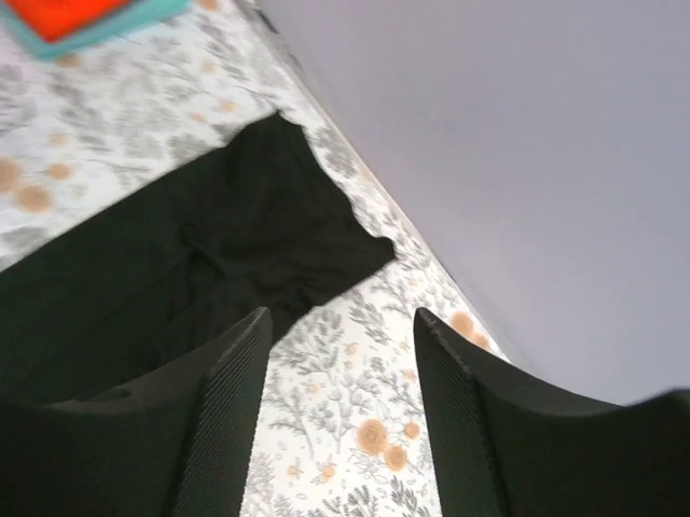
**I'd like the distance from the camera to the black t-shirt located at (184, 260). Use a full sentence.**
The black t-shirt located at (184, 260) sits 47.0 cm from the camera.

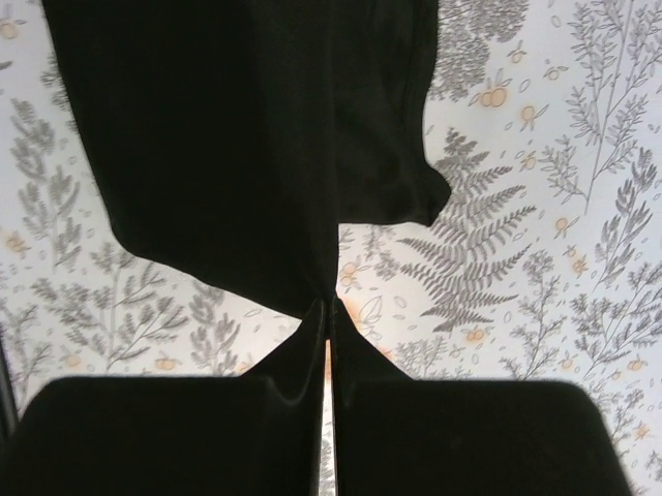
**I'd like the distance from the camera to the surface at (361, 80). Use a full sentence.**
The surface at (361, 80) sits 23.5 cm from the camera.

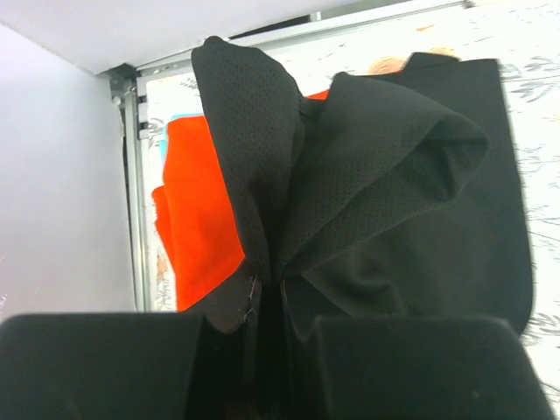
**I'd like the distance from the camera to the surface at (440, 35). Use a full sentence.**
The surface at (440, 35) sits 28.8 cm from the camera.

